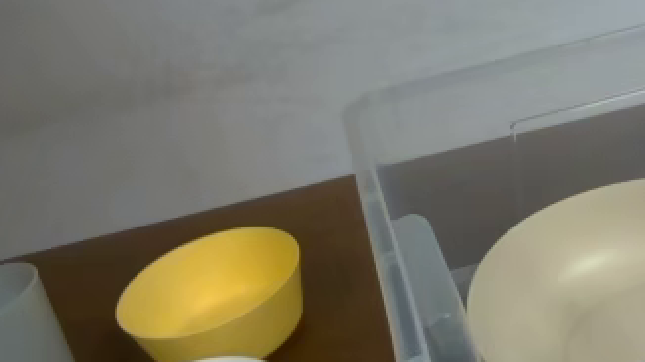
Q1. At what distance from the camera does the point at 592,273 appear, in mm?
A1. 337 millimeters

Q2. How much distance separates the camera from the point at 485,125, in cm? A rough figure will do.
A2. 39 centimeters

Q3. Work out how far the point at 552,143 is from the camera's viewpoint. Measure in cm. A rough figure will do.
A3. 39 centimeters

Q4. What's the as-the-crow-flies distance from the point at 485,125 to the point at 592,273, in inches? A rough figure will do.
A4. 4 inches

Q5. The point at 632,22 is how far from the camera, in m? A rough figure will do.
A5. 0.57 meters

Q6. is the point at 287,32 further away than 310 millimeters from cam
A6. yes

